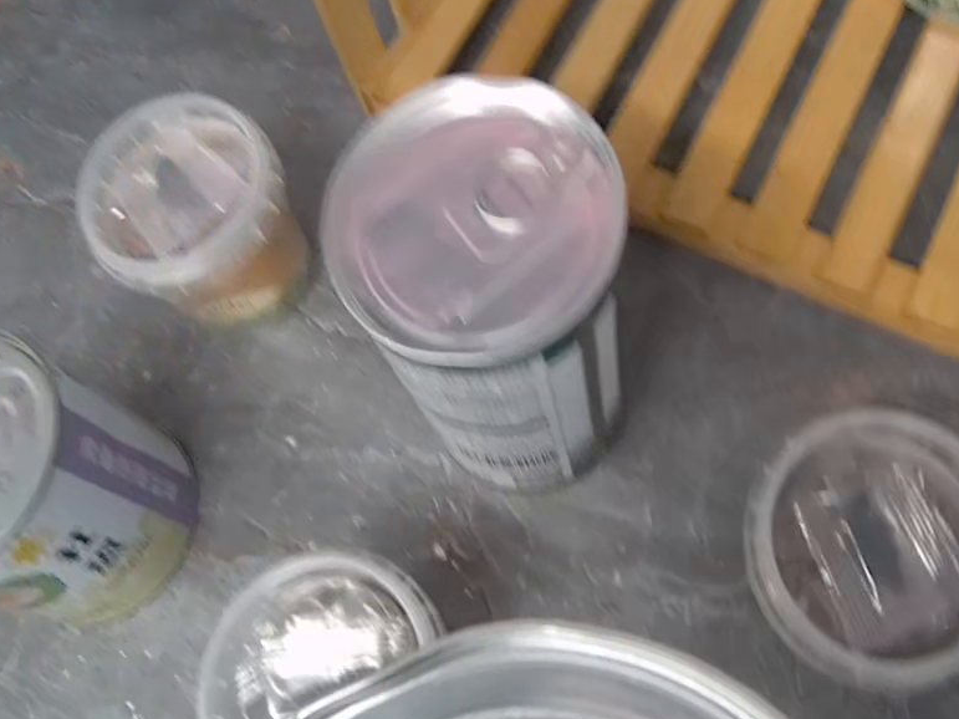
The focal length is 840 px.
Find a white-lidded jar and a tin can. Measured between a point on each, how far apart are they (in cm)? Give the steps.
White-lidded jar: at (192, 230), depth ≈ 28.7 cm
Tin can: at (0, 490), depth ≈ 24.0 cm
Gap in the image plane ≈ 8.6 cm
Depth gap = 28.7 − 24.0 = 4.7 cm
Total distance = √(gap in the image plane² + depth gap²) = √(8.6² + 4.7²) = 9.8 cm
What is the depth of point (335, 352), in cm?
33.4
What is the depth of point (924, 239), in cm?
31.0
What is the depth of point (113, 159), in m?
0.294
